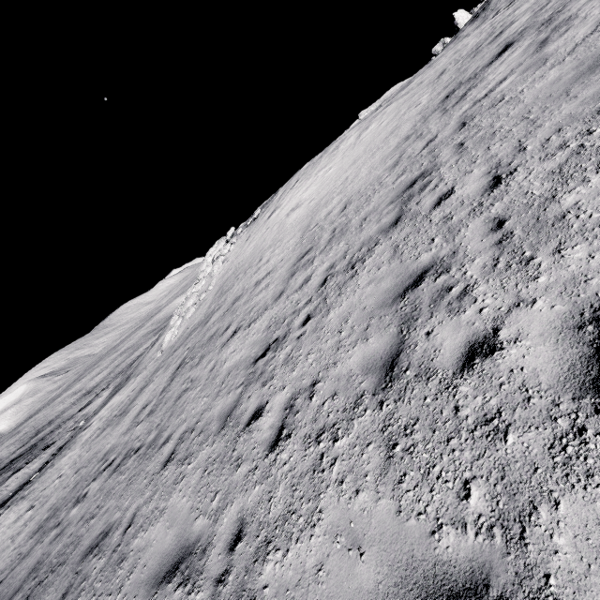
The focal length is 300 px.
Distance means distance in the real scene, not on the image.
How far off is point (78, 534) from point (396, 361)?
10.2 meters

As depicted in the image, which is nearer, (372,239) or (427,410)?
(427,410)

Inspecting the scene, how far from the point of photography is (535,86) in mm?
6891

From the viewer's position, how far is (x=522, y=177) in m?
4.95

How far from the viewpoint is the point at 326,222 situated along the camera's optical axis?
11.2 metres

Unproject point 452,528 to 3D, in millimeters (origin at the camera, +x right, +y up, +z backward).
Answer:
(1252, -1876, -2465)

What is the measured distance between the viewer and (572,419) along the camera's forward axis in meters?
2.39

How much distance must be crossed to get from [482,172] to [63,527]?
15.4m

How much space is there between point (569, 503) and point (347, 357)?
3.14m

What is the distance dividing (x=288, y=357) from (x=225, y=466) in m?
2.33

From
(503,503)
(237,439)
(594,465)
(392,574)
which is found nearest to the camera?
(594,465)

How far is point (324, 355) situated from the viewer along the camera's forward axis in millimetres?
5520

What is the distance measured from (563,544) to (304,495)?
2.58 m

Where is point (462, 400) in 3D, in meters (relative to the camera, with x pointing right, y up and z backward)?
(1.69, -1.05, -3.12)

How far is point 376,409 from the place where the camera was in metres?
3.85

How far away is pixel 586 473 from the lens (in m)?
2.13

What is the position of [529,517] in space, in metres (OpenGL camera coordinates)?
(1.67, -1.58, -2.19)

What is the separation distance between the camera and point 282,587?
3152 millimetres

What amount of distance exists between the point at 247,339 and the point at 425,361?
6117 mm

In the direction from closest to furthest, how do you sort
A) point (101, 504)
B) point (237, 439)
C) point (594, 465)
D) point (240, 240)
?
point (594, 465) < point (237, 439) < point (101, 504) < point (240, 240)

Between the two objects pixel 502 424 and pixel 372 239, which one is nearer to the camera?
pixel 502 424

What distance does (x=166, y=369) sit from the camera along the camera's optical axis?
14023 millimetres

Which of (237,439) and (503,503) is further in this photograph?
(237,439)
